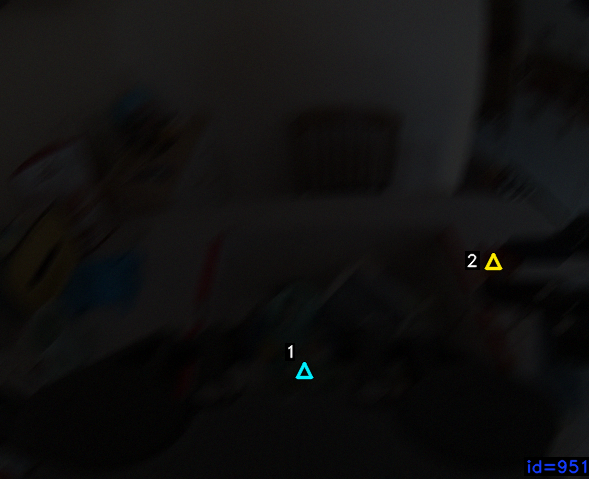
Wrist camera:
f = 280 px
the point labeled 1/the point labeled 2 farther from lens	the point labeled 1
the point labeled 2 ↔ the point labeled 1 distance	0.19 metres
